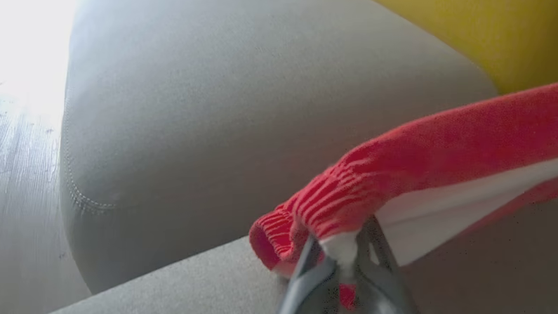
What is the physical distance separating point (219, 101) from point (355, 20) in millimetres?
297

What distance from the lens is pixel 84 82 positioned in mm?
528

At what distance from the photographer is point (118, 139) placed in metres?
0.41

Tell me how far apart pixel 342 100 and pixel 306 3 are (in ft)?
1.04

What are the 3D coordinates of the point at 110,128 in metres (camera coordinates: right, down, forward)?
(-0.190, -0.032, 0.429)

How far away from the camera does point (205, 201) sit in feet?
1.20

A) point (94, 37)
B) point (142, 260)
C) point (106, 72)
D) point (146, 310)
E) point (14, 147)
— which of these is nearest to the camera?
point (146, 310)

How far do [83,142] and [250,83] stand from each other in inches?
8.00

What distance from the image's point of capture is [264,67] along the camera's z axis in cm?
46.6

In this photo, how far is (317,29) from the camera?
0.54 metres

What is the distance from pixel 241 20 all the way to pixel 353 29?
7.36 inches

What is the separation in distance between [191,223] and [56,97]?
1.06 meters

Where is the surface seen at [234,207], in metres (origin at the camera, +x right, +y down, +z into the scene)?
(-0.045, 0.052, 0.368)

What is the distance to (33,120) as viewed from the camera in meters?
1.11

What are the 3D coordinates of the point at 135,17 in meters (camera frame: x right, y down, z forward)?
(-0.242, -0.238, 0.637)

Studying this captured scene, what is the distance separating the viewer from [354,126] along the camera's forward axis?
393 mm

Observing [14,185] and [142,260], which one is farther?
[14,185]

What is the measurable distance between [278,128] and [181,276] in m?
0.20

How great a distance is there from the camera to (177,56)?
1.676 feet

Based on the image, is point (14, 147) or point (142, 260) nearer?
point (142, 260)

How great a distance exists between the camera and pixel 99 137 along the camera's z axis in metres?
0.43

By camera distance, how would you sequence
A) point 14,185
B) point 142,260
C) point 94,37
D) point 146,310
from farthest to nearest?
point 14,185, point 94,37, point 142,260, point 146,310

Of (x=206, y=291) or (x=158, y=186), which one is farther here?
(x=158, y=186)
